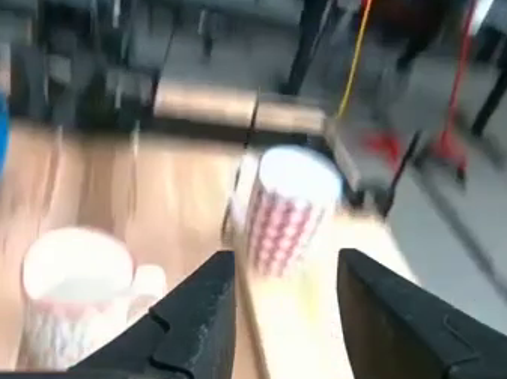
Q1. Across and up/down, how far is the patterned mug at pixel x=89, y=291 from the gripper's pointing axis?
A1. Left by 12.7 cm, down by 14.5 cm.

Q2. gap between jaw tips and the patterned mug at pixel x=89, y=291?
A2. About 29.1 cm.

